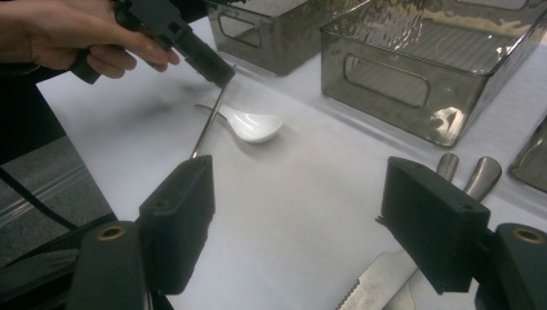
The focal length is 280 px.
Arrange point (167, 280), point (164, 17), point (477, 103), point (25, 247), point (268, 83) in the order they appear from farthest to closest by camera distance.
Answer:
point (25, 247) > point (268, 83) > point (164, 17) > point (477, 103) > point (167, 280)

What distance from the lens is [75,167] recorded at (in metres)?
1.212

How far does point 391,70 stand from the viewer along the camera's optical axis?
241 mm

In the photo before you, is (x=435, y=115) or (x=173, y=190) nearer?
(x=173, y=190)

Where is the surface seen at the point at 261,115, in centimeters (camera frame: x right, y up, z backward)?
(-1.3, 4.2, -29.7)

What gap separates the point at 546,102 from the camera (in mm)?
281

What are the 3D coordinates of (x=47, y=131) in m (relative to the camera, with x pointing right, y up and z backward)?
(-0.939, 0.099, -1.156)

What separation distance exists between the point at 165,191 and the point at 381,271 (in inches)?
5.84

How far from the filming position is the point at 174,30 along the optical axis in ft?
0.852

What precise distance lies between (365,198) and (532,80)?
10.02 inches

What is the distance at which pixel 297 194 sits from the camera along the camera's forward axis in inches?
9.29

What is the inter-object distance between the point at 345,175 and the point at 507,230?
182 millimetres

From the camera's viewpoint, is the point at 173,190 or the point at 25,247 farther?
the point at 25,247

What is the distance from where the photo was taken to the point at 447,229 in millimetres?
71

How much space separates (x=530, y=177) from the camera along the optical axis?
21.0 centimetres

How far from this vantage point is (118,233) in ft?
0.201

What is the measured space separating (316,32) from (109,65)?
0.250 meters

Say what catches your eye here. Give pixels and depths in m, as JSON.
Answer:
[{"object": "serrated knife blade", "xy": [379, 284], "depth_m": 0.166}]
